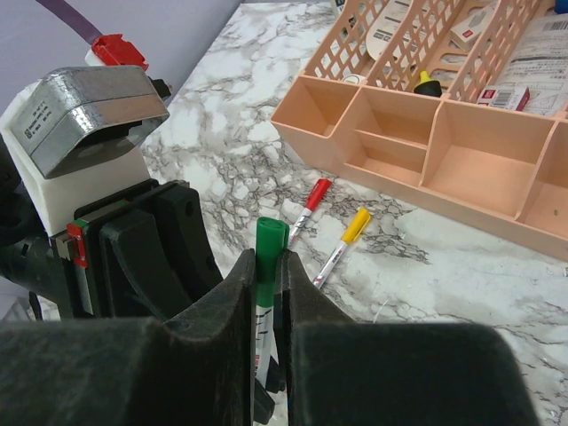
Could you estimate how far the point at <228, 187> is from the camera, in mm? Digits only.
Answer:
490
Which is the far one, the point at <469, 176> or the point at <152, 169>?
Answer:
point at <152, 169>
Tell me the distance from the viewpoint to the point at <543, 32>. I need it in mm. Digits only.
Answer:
346
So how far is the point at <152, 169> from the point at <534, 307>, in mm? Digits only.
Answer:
557
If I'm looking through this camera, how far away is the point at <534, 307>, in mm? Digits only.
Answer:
270
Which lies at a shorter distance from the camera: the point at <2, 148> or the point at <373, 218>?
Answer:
point at <2, 148>
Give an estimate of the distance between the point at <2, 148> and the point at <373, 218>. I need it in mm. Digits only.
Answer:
305
